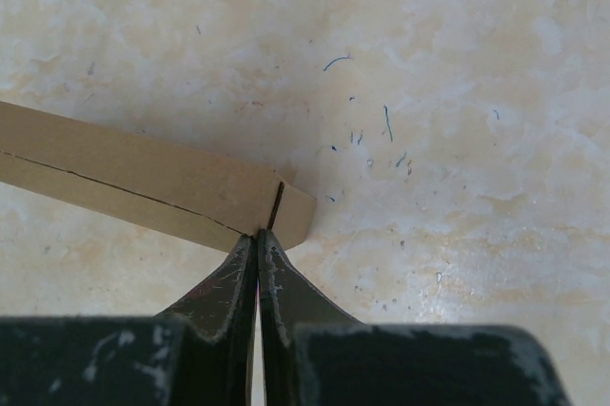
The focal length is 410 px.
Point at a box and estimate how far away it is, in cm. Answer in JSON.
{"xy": [203, 196], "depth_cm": 14.8}
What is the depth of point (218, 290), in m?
0.090
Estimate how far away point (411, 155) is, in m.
0.267
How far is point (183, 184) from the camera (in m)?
0.151
